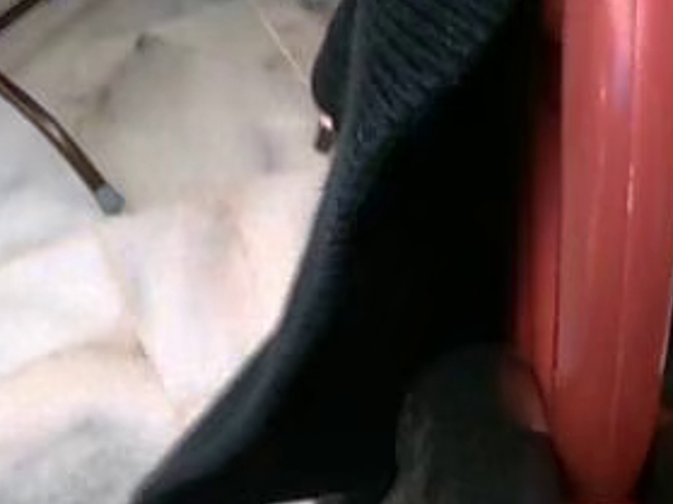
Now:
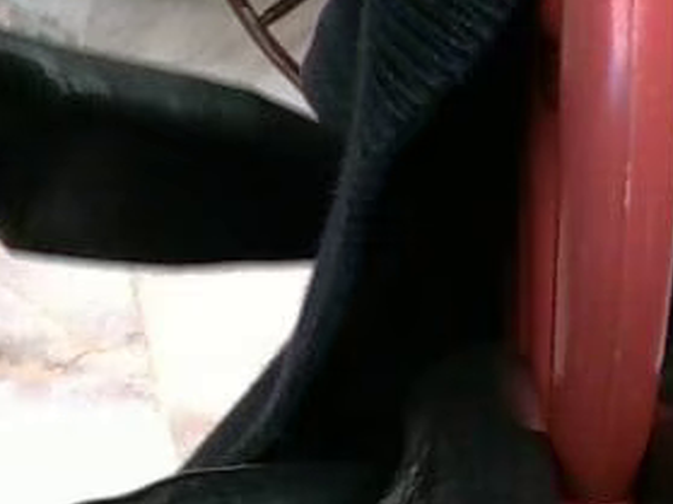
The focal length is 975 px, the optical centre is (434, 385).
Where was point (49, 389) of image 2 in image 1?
out of view
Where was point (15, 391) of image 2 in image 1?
out of view
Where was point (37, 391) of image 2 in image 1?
out of view
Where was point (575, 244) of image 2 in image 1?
on the gripper
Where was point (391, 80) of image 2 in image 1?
on the gripper
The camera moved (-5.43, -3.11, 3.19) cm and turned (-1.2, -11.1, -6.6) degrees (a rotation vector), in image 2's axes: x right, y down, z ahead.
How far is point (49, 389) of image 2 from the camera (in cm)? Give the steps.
Match in image 1: out of view, so can't triangulate
Estimated depth ≈ 99.4 cm
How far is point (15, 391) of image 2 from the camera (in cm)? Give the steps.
Match in image 1: out of view, so can't triangulate
Estimated depth ≈ 99.2 cm
